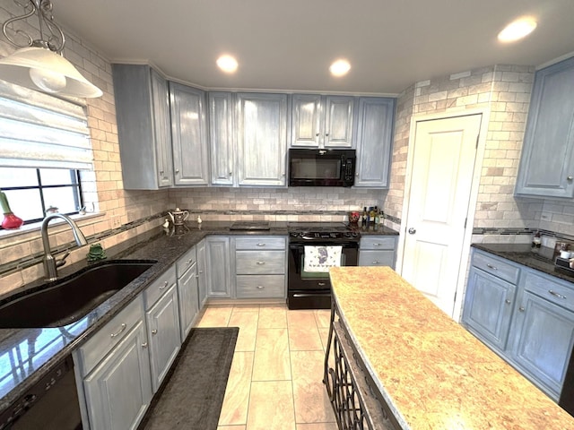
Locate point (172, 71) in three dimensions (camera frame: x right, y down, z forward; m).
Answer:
(-1.12, -1.41, 2.33)

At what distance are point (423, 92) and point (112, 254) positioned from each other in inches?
131

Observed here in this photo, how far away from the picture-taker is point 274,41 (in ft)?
5.86

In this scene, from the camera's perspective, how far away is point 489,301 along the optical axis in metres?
2.19

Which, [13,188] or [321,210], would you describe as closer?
[13,188]

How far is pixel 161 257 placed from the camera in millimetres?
1870

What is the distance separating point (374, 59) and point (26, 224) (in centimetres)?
281

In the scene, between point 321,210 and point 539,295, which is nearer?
point 539,295

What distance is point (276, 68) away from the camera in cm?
225

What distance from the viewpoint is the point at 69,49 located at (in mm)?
1661

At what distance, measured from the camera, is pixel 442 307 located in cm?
259

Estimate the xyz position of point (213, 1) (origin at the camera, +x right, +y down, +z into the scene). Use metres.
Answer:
(-0.42, -1.23, 1.36)

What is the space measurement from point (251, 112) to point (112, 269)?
2.16 meters

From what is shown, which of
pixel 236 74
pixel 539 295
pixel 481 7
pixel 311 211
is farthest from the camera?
pixel 311 211

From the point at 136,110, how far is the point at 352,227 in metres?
2.66

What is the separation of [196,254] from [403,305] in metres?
2.00

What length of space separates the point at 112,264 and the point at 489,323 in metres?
3.26

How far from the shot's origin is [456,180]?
2396 mm

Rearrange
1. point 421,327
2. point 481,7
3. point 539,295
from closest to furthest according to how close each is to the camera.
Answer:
point 421,327 → point 481,7 → point 539,295

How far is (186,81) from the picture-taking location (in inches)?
103

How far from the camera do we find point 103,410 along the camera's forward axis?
44.5 inches

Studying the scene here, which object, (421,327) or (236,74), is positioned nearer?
(421,327)

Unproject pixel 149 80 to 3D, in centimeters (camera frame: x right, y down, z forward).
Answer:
(-125, -122, 216)
